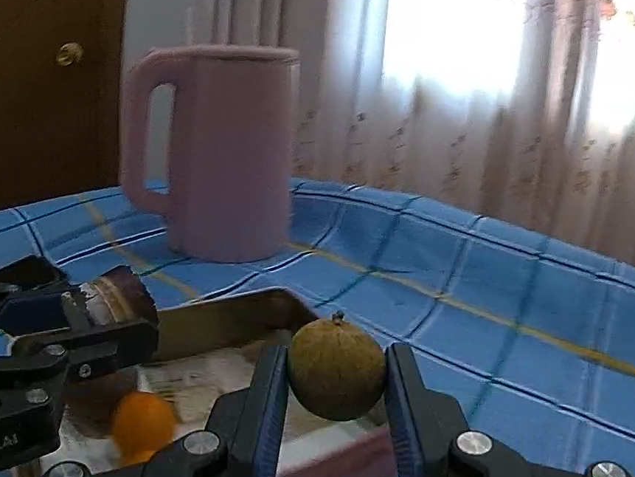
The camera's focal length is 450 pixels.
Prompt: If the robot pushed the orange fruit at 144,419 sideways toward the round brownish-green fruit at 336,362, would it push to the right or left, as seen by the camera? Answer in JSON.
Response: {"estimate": "right"}

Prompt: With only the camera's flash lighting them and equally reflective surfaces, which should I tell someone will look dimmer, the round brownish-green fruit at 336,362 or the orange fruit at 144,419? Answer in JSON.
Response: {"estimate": "the orange fruit"}

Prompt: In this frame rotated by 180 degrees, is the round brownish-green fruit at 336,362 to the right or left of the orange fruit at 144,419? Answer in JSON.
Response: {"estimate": "left"}

